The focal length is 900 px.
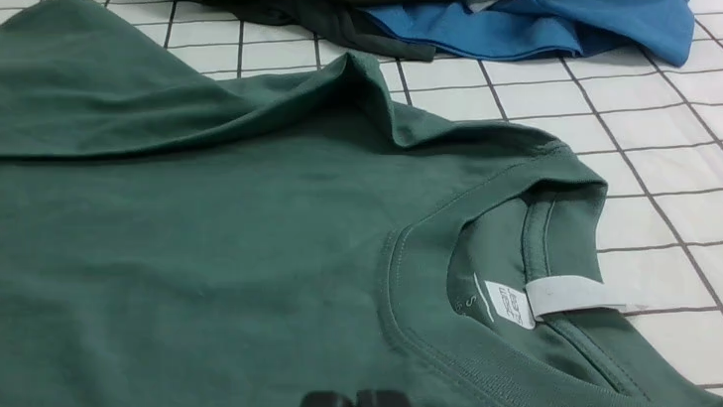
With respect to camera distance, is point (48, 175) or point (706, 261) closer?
point (706, 261)

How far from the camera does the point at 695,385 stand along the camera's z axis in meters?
0.31

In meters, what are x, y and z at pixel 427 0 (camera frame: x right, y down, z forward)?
(0.041, -0.126, 0.564)

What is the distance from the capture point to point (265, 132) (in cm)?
46.9

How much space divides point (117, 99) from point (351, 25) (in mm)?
152

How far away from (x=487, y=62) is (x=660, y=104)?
4.01 inches

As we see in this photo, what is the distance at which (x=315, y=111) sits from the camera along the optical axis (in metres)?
0.48

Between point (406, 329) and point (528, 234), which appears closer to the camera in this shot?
point (406, 329)

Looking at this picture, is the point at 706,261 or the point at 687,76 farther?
the point at 687,76

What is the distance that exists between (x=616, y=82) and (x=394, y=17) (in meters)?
0.14

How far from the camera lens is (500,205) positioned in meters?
0.40

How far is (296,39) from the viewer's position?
572mm

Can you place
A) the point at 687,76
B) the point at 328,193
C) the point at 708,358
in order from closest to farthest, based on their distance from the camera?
the point at 708,358 → the point at 328,193 → the point at 687,76

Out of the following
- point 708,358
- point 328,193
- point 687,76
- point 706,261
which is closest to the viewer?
point 708,358

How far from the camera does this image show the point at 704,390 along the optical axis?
306 millimetres

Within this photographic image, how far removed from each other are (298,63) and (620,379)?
303 mm

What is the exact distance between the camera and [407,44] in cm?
54.1

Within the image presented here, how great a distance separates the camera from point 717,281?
35.7 cm

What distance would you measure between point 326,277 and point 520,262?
0.260ft

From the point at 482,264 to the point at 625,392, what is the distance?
0.08 meters

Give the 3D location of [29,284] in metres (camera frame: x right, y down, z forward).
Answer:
(-0.138, 0.033, 0.368)

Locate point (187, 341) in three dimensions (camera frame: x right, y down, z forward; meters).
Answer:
(-0.066, 0.052, 0.336)

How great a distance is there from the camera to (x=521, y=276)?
1.188ft
